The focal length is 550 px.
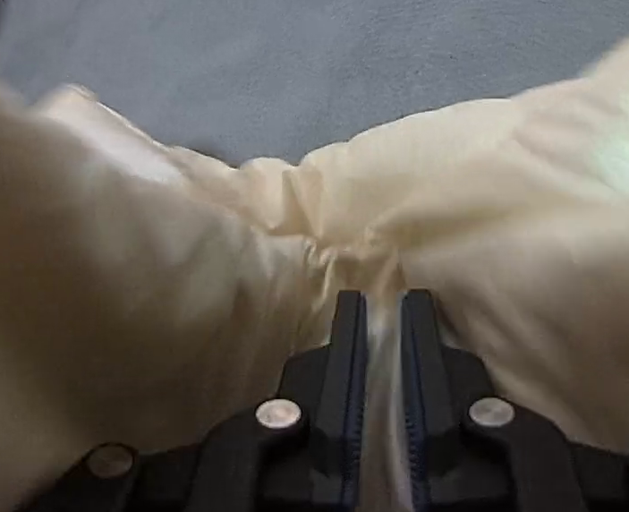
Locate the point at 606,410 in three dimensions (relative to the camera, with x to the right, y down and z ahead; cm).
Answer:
(5.6, 3.3, 9.7)

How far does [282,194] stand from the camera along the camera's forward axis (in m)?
0.161

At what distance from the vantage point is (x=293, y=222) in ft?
0.514

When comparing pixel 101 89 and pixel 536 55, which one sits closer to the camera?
pixel 536 55

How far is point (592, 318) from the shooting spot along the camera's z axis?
0.097 meters

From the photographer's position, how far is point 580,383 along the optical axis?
0.331ft

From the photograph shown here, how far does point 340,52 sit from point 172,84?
10.9 centimetres

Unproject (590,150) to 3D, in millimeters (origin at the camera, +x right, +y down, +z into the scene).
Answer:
(62, -22, 112)

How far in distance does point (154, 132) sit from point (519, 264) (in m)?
0.205

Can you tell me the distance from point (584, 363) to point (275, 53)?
0.174m

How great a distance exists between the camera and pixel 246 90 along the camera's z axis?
0.727 feet

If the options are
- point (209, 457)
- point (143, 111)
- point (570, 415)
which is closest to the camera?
point (209, 457)

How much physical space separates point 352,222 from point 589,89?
2.74 inches

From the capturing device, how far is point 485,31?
15.4cm

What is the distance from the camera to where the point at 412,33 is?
0.173 meters

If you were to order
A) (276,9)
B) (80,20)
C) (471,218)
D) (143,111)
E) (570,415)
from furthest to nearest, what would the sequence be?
1. (80,20)
2. (143,111)
3. (276,9)
4. (471,218)
5. (570,415)

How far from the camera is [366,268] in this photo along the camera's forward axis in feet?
0.457

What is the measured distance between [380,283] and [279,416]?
6.3 cm

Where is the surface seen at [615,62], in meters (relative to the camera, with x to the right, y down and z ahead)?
(0.073, -0.046, 0.115)

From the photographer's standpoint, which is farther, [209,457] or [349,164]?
[349,164]

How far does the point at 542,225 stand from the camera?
0.354 ft

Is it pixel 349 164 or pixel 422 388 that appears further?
pixel 349 164

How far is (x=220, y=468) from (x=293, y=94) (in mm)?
158
